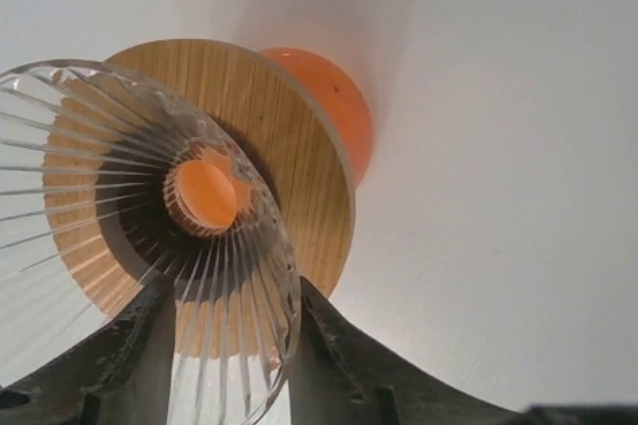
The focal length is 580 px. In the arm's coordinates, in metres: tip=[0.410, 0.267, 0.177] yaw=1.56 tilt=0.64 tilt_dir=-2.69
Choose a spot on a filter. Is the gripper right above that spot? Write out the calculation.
Filter: pixel (94, 190)
Where the gripper would land: (249, 259)
Error right in the picture ≈ -0.043 m
Error up in the picture ≈ 0.019 m
Picture right, in the arm's axes = (cos(yaw), sin(yaw)) = (cos(1.56), sin(1.56)) = (0.011, 1.000)
Picture up, in the arm's axes = (-sin(yaw), cos(yaw)) = (-1.000, 0.011)
Move = error right · picture right + error up · picture up = -0.043 · (0.011, 1.000) + 0.019 · (-1.000, 0.011) = (-0.019, -0.043) m
Goal = tip + move = (0.410, 0.267) + (-0.019, -0.043) = (0.391, 0.224) m
Distance to move = √((-0.019)² + (-0.043)²) = 0.047 m
Lined up (within 0.02 m)? 0.047 ≥ 0.02, so no
